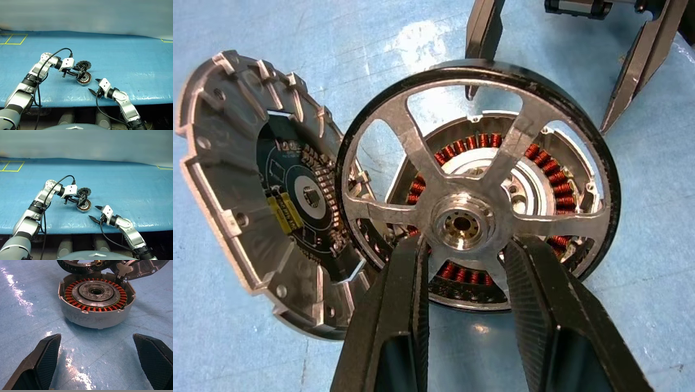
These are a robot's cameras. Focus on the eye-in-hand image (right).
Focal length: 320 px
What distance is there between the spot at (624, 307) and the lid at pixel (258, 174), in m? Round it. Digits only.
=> 0.15
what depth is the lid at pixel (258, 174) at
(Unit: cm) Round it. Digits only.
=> 10
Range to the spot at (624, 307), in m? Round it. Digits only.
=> 0.14
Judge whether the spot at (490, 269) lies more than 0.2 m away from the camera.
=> No
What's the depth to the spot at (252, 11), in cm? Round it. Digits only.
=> 30
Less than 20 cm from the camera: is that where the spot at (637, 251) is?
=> Yes
